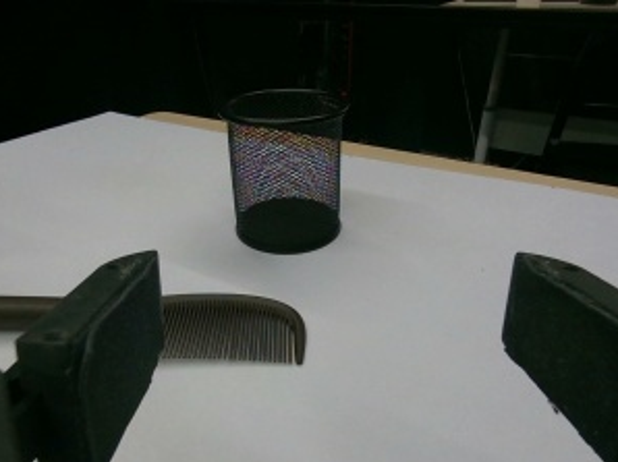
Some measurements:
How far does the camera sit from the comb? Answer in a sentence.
The range from the camera to the comb is 26.0 centimetres.
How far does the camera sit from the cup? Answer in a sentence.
The range from the camera to the cup is 30.0 centimetres.
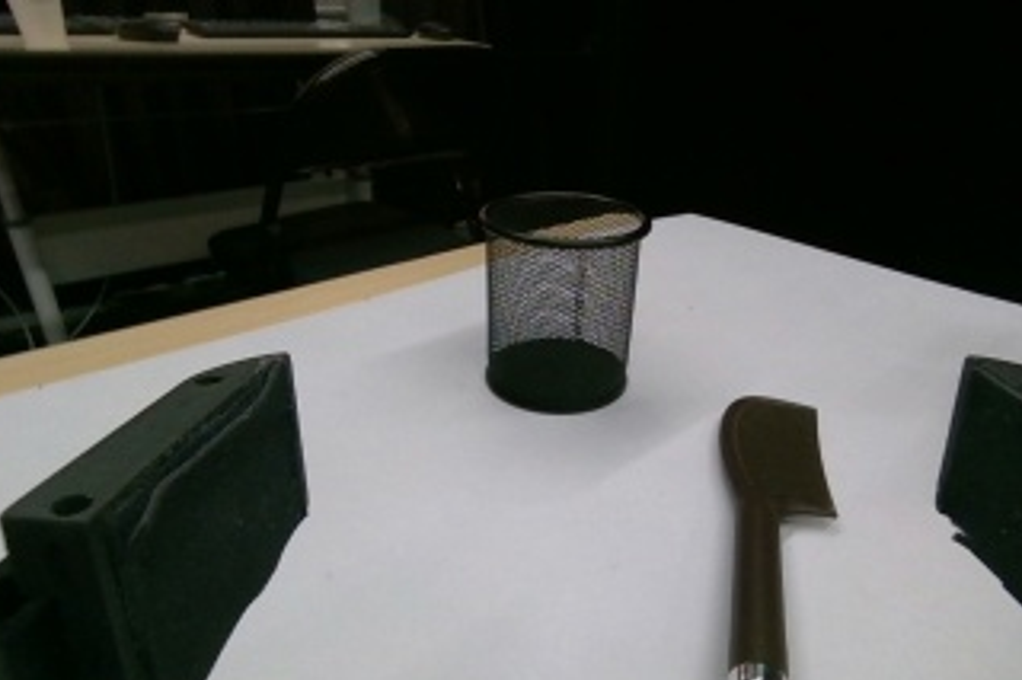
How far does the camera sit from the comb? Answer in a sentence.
The range from the camera to the comb is 28.3 centimetres.
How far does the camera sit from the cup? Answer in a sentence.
The range from the camera to the cup is 34.7 centimetres.
